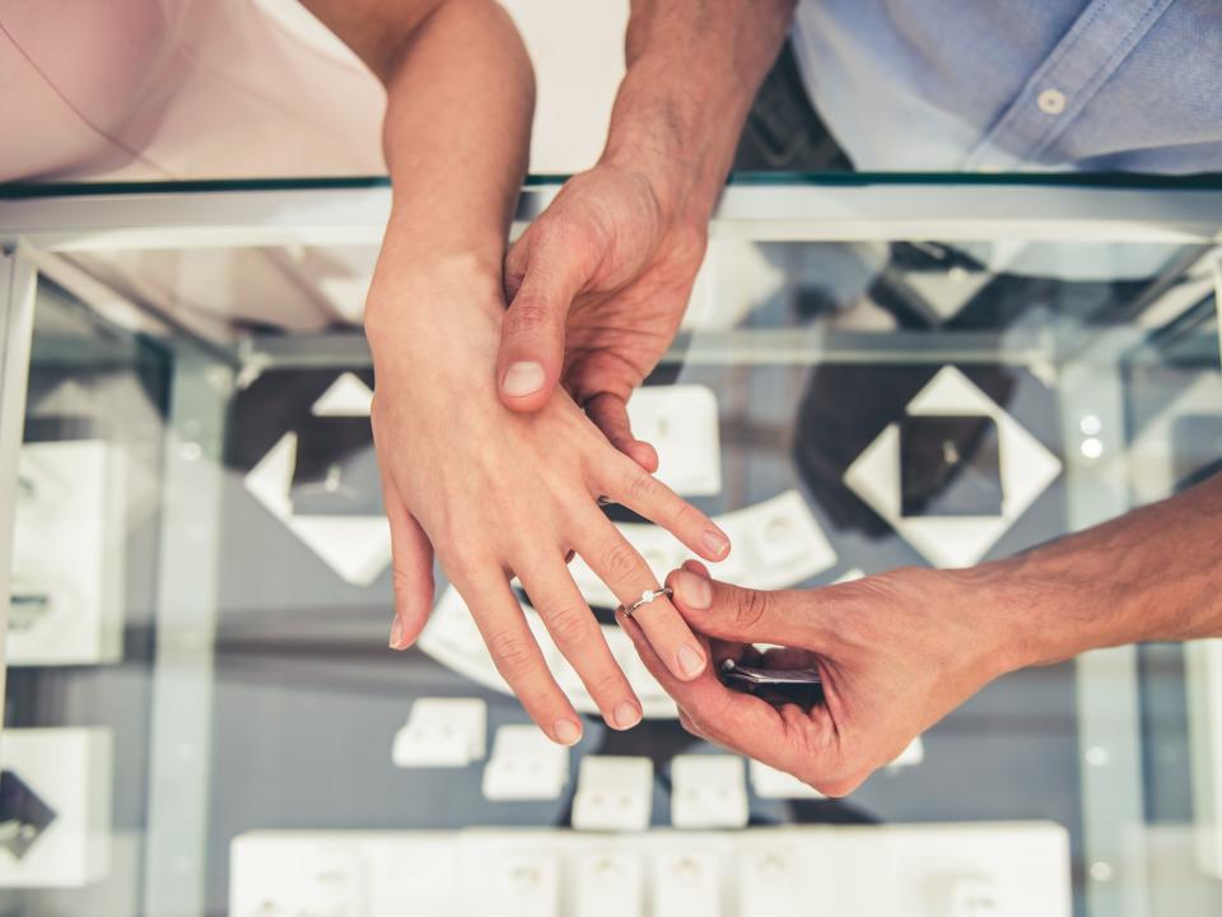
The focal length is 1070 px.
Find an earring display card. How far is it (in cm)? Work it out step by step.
Position in the image: (69, 554)
Edges: (64, 664), (74, 442)
Span in pixels = √((74 − 64)² + (664 − 442)²) = 222 px
Actual span ≈ 14.0 cm
Depth = focal length × actual span / span in pixels = 1070 × 14.0 / 222 = 67.5 cm
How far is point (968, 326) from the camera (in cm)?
70.3
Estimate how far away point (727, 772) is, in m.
0.670
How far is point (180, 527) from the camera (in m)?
0.719
